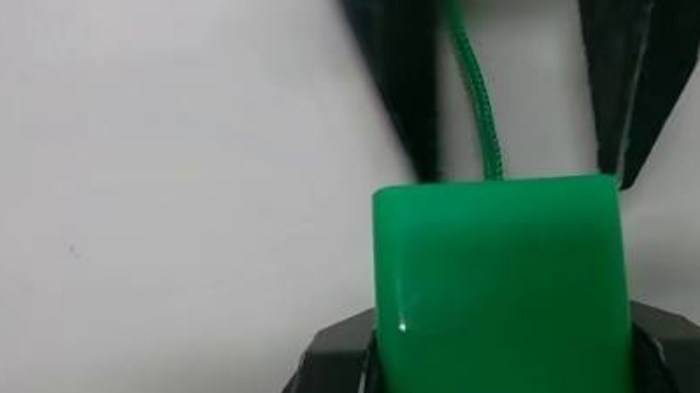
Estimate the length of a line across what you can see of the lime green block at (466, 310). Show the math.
True size ≈ 2.8 cm
Opposite edges: (378, 315), (626, 302)
Apparent size = √((626 − 378)² + (315 − 302)²) = 248 px
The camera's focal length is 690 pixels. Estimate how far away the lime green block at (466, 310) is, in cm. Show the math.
Depth = focal length × true size ÷ apparent size = 690 × 2.8 ÷ 248 = 7.8 cm
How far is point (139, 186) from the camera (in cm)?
10.5
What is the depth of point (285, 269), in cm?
10.2
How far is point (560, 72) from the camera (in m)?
0.107
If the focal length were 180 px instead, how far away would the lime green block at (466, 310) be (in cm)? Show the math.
Depth = focal length × true size ÷ apparent size = 180 × 2.8 ÷ 248 = 2.0 cm
